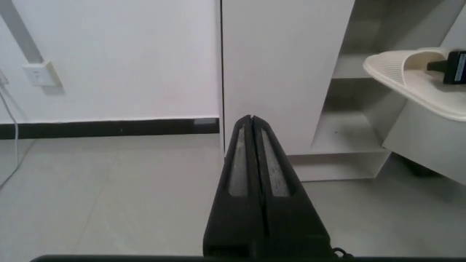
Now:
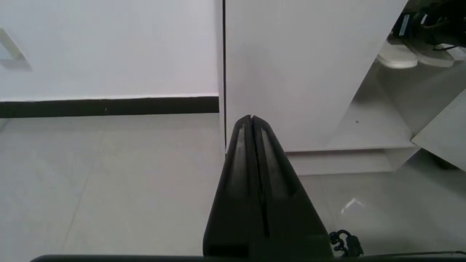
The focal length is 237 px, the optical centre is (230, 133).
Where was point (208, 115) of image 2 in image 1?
[210, 135]
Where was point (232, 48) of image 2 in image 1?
[228, 64]
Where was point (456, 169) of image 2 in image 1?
[431, 176]
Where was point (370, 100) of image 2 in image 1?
[345, 116]
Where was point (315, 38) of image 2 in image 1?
[287, 57]
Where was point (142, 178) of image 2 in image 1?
[151, 186]
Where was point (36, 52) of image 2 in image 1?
[72, 80]
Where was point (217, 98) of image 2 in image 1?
[217, 119]
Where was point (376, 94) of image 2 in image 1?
[351, 111]
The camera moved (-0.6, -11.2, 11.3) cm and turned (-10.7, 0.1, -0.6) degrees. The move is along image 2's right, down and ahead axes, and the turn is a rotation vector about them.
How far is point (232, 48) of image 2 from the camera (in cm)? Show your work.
In image 1: (228, 64)
Lens distortion: small
Corrected for the turn = (228, 64) rotated by (10.7, -0.1, 0.6) degrees = (228, 13)
Parallax in y = 13 - 48 = -35 px
Pixels from centre = 13 - 133 = -120 px
Depth = (focal length · move down - pixels from centre · move ahead) / parallax = (237 · (-11.2) - (-120) · 11.3) / (-35) = (-2654.4 - (-1356)) / (-35) = -1298.4 / (-35) = 37.1 cm
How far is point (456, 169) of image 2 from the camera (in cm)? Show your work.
In image 1: (431, 176)
Lens distortion: too large to triangulate
Depth ≈ 74.5 cm
